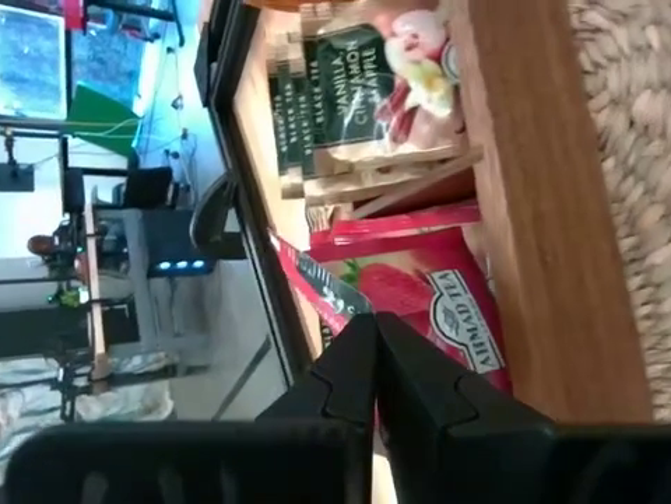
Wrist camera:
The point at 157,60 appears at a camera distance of 4.3 meters.
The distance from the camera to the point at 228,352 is 3.2 meters.
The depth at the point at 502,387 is 0.1 meters.
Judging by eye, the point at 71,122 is 4.2 meters from the camera.
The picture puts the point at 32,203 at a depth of 3.6 meters.
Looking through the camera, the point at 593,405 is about 0.1 meters away.
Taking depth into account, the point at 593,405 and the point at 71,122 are 5.0 meters apart.
